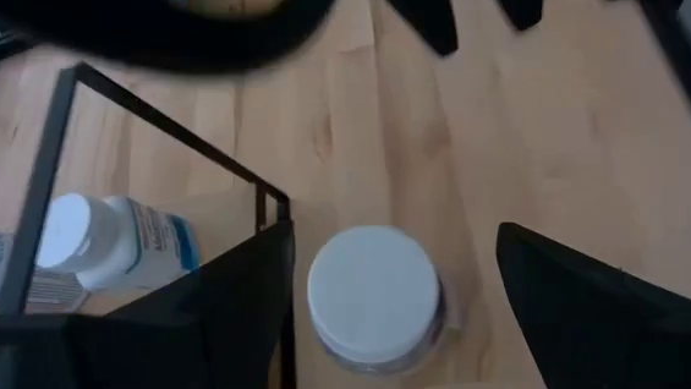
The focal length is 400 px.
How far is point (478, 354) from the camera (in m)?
0.24
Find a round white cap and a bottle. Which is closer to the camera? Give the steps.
Round white cap: at (372, 275), depth ≈ 15.3 cm
Bottle: at (119, 244), depth ≈ 20.5 cm
Comparison: 15.3 < 20.5
Answer: round white cap
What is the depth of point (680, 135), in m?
0.24
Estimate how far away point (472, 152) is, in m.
0.28
